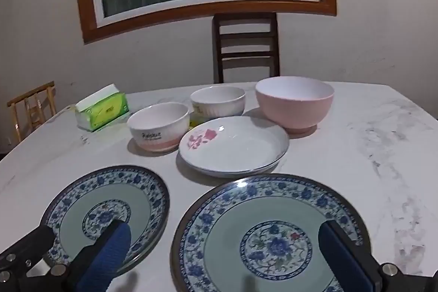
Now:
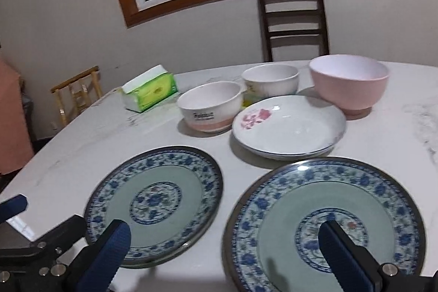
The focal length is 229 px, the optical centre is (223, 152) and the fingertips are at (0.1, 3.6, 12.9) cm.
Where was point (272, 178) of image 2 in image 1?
[216, 195]
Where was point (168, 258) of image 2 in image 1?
[120, 272]
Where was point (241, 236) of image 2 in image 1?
[187, 249]
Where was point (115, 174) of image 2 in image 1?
[67, 191]
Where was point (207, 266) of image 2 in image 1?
[157, 278]
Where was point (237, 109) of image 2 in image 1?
[184, 129]
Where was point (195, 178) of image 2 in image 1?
[143, 196]
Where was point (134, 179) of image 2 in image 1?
[86, 196]
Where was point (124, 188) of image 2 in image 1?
[76, 205]
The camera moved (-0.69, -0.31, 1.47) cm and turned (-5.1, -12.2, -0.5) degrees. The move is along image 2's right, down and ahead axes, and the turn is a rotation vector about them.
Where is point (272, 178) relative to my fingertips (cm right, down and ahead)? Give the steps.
Match in image 1: (216, 195)
Lens distortion: small
Without the rotation = (216, 195) rotated by (5.1, 12.2, 0.5) degrees = (265, 175)
Disparity in x = 265 - 272 = -7 px, too small to triangulate
Depth by eye ≈ 25.1 cm
Right of the camera = (x - centre x) · depth / focal length = (272 - 223) · 25.1 / 229 = 5.4 cm
Down from the camera = (y - centre y) · depth / focal length = (178 - 152) · 25.1 / 229 = 2.8 cm
Offset = (right, down, depth) - fingertips = (5.4, 2.8, 25.1) - (0.1, 3.6, 12.9) = (5.3, -0.8, 12.2) cm
Between the fingers? no
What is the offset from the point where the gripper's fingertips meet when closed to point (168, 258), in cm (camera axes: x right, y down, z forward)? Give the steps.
Match in image 1: (120, 272)
Lens distortion: too large to triangulate
Depth by eye ≈ 20.4 cm
Right of the camera ≈ -5.4 cm
Down from the camera ≈ 10.4 cm
Offset = (right, down, depth) - fingertips = (-5.4, 10.4, 20.4) - (0.1, 3.6, 12.9) = (-5.5, 6.8, 7.5) cm
Between the fingers? no
